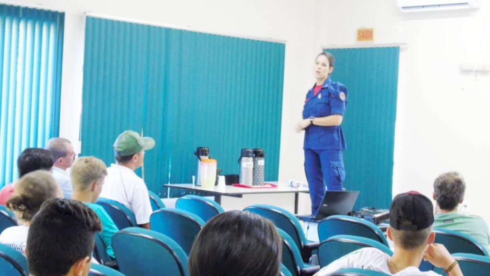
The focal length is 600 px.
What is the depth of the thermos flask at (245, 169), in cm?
644.9
